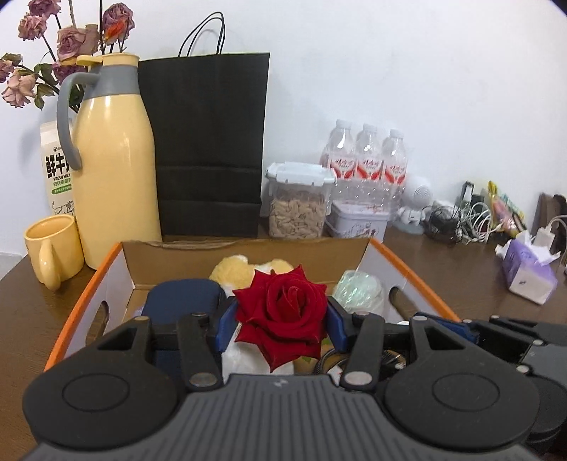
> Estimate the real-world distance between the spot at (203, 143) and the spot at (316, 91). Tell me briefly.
About 261 millimeters.
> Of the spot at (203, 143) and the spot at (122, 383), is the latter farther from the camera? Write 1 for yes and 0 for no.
0
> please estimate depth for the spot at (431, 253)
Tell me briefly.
It's 486 millimeters away.
